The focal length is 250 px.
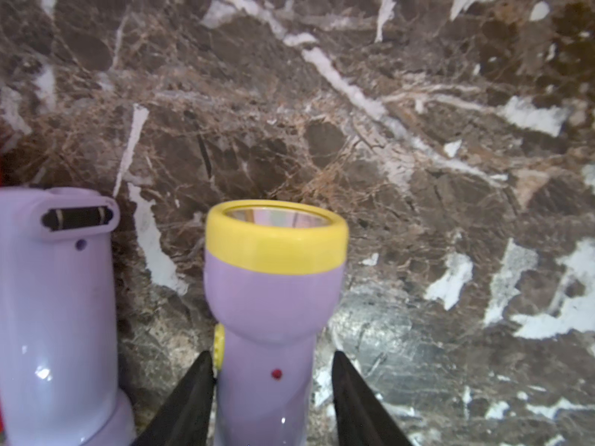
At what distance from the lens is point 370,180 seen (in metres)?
0.106

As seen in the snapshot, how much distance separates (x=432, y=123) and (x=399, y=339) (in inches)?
3.46

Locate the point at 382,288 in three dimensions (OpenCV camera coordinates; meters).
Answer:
(0.036, 0.027, 0.114)

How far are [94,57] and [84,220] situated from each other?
0.062 meters

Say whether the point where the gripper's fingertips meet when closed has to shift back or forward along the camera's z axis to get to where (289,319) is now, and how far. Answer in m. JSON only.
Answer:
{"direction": "back", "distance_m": 0.026}

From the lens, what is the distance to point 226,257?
6.8cm

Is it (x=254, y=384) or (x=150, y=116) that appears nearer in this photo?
(x=254, y=384)

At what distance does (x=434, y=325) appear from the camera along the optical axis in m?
0.119

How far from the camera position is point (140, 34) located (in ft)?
0.295

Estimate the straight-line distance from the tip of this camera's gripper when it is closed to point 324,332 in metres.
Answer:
0.030

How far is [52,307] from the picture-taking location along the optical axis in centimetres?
7.4

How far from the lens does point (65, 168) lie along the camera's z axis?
9.6 centimetres

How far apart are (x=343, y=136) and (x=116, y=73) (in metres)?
0.093

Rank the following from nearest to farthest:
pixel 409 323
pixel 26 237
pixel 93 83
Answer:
pixel 26 237, pixel 93 83, pixel 409 323

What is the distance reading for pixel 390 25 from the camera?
0.315ft

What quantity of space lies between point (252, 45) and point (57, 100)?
0.082 m

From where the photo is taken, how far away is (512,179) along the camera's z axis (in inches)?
4.30

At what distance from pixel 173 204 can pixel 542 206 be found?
15.2 centimetres

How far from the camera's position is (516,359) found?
124 mm

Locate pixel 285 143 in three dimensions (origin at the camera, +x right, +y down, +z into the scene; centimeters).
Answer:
(-0.5, -3.0, 10.1)

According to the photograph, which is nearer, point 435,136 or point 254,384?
point 254,384

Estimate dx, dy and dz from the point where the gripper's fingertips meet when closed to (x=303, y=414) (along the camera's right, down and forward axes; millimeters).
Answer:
(11, 10, -11)

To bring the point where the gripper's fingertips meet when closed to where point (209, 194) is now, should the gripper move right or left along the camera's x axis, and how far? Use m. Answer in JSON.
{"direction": "left", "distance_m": 0.028}

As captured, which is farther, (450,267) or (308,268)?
(450,267)

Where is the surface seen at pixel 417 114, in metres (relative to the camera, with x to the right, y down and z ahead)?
(0.046, -0.040, 0.102)

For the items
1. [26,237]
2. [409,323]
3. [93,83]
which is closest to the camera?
[26,237]

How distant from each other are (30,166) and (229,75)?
0.302ft
